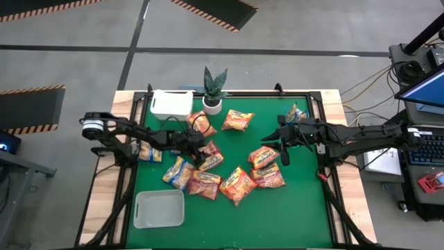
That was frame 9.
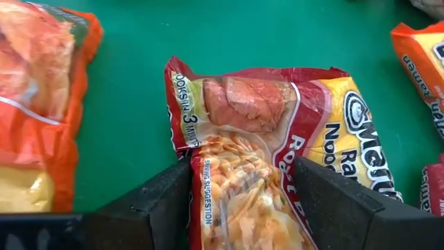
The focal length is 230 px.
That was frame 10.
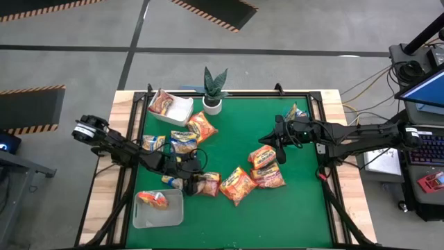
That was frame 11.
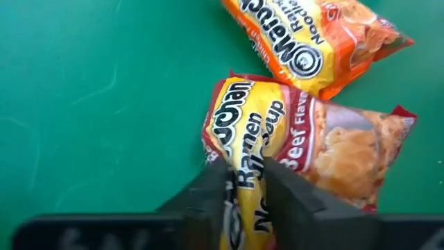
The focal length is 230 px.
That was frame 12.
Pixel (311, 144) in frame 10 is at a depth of 102 mm.
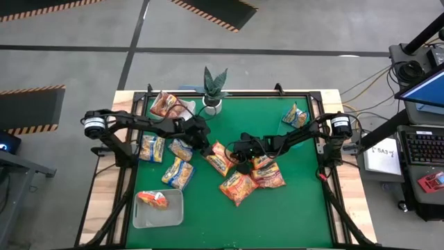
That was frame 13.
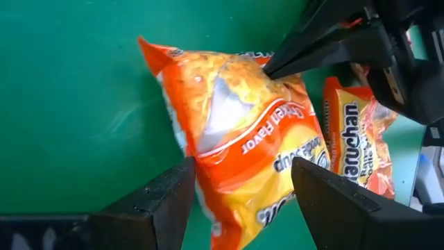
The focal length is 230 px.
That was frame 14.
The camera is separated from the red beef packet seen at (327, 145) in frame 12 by 115 mm.
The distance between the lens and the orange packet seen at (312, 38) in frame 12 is 151 mm.
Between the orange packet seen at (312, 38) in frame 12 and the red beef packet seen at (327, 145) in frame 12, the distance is 78 mm.
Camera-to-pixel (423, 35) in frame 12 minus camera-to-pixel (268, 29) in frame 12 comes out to 85 mm.
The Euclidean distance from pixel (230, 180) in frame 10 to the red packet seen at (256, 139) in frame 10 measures 23 mm.
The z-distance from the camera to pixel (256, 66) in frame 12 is 179 mm.
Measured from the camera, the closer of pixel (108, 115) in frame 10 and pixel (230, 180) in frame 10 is pixel (230, 180) in frame 10.
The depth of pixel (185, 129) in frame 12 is 147 mm.
